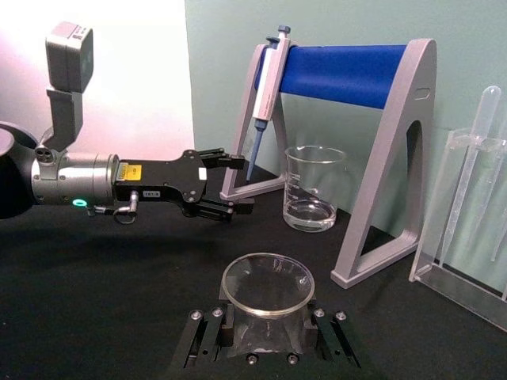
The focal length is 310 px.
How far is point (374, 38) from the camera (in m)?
0.450
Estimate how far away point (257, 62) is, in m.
0.510
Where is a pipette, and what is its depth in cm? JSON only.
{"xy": [277, 51], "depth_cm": 45.4}
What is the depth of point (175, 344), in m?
0.295
